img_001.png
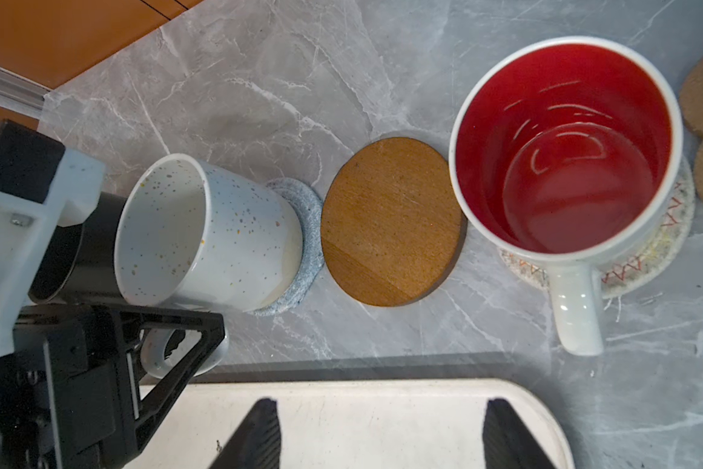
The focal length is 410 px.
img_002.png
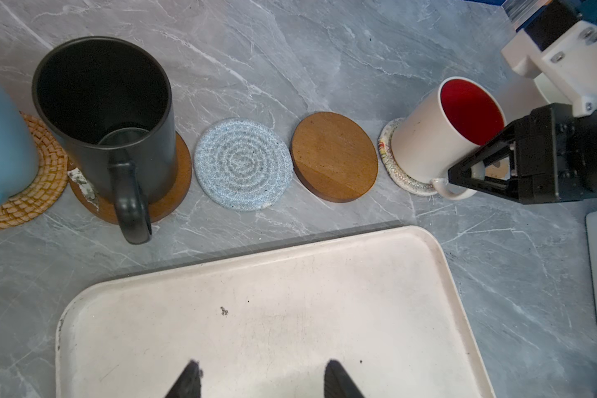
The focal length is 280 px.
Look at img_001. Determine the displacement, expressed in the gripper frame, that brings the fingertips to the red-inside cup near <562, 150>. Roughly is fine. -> The fingertips need to go 99 millimetres to the right, 3 millimetres up and 147 millimetres forward.
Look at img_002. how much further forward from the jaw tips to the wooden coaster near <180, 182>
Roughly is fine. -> 198 millimetres.
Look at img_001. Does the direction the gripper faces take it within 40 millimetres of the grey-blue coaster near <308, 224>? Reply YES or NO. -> NO.
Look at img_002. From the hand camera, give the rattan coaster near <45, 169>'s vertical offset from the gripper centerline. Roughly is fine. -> Looks like 12 millimetres up.
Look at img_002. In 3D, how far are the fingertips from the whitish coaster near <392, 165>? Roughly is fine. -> The fingertips are 323 millimetres from the whitish coaster near <392, 165>.
